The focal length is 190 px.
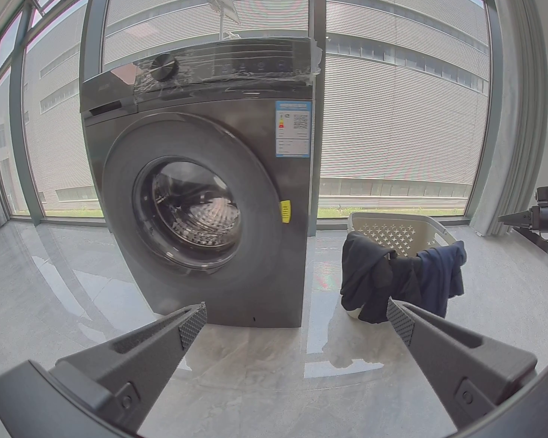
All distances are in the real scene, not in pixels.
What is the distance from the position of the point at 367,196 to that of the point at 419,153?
0.49m

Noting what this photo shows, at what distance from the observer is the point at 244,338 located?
64.0cm

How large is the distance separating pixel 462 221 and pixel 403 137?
98.5cm

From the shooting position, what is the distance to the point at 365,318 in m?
0.60

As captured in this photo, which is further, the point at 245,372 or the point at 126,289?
the point at 126,289

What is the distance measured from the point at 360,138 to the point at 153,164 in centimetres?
111.6

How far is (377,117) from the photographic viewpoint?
998 mm

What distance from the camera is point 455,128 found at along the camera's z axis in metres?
0.96

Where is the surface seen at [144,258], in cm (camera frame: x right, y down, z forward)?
(-37.7, 11.7, 50.6)

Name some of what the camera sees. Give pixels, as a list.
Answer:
- washing machine (203, 198)

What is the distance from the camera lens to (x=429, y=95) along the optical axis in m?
0.88

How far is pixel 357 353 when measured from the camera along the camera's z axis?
548 millimetres

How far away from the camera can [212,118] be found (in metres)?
0.35

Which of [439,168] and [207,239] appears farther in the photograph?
[439,168]

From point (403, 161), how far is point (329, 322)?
1.12 m

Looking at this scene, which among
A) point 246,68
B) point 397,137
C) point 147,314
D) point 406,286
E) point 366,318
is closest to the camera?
point 246,68

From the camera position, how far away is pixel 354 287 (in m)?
0.53

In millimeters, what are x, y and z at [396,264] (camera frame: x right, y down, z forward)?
(353, 136, 492)
